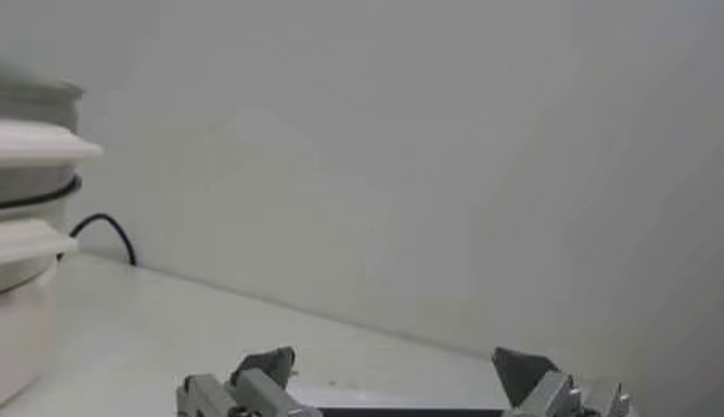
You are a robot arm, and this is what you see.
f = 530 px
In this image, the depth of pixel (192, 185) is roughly 0.656 meters.
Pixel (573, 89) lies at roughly 0.534 meters from the camera.
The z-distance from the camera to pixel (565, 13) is 0.527 meters.
